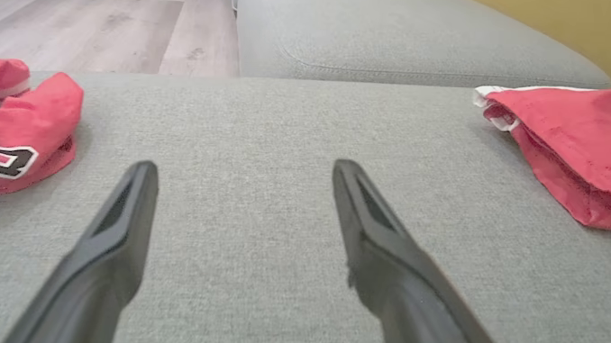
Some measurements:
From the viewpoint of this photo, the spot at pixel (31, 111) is 0.25 metres away.
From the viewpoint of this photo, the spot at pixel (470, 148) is 0.35 metres away.
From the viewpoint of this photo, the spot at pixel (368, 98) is 0.43 metres away.
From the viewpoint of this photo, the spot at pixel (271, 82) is 0.45 metres away.
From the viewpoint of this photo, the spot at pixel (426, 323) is 0.07 metres away.
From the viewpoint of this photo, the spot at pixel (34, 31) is 1.60 metres away.
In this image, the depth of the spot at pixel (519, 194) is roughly 0.30 metres.
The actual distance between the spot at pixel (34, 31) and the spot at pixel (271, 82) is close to 1.63 metres.
